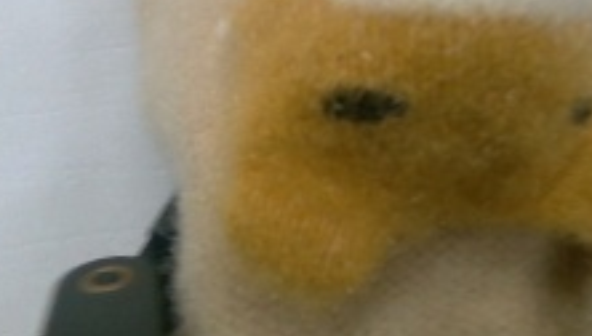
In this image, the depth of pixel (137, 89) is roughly 12.6 centimeters.
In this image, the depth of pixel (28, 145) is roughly 12.3 centimeters.
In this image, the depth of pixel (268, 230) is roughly 6.4 centimeters.
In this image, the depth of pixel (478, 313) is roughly 6.7 centimeters.
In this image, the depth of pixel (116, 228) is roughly 11.6 centimeters.
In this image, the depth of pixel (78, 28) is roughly 13.2 centimeters.
